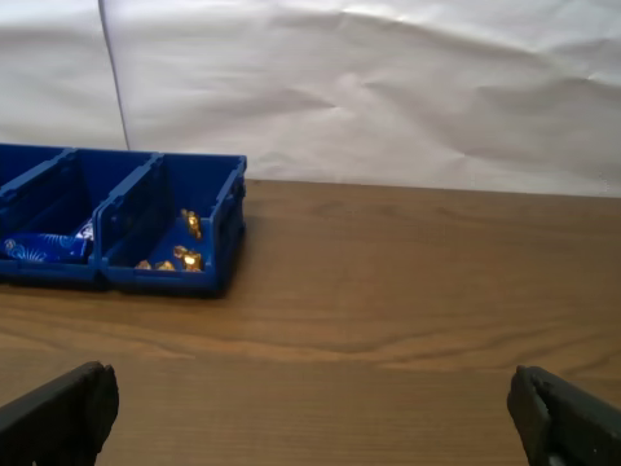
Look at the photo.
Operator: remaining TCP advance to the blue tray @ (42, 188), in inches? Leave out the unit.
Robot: 12
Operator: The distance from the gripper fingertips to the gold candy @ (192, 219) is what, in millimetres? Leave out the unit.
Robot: 403
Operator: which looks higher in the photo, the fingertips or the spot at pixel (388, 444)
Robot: the fingertips
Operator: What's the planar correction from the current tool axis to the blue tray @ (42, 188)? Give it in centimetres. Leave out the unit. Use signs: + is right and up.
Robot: [-28, -8]
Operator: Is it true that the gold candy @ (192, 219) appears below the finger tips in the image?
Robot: no
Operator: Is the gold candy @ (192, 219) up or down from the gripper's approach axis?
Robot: down
